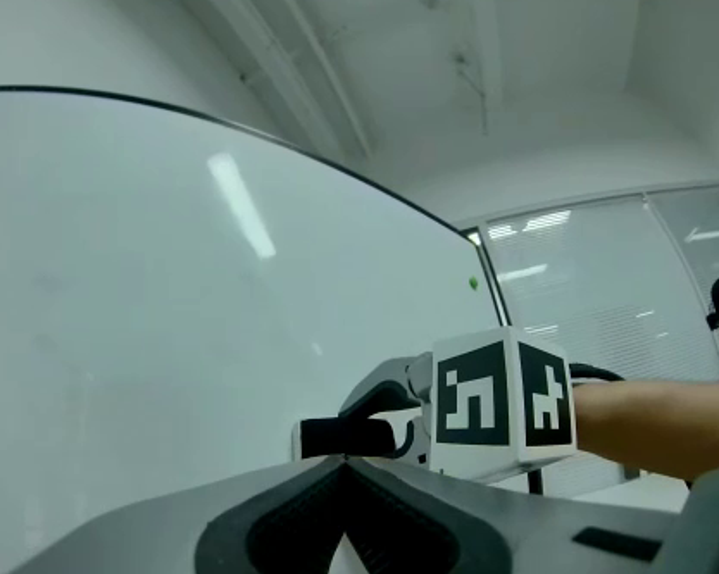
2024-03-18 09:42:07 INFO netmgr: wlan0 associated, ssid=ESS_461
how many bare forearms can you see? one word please one
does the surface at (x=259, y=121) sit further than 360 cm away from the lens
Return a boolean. false
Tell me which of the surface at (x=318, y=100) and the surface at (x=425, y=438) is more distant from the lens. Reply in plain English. The farther one is the surface at (x=318, y=100).
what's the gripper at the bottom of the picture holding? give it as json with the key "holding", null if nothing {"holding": null}
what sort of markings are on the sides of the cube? the sides have black squares with blocky white shapes inside, like fiducial markers.
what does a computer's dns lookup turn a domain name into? an ip address
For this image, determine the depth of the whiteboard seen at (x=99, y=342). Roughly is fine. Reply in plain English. Roughly 16 cm.
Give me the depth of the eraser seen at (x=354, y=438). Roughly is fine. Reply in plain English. I'd say 22 cm.
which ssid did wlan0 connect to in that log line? ESS_461
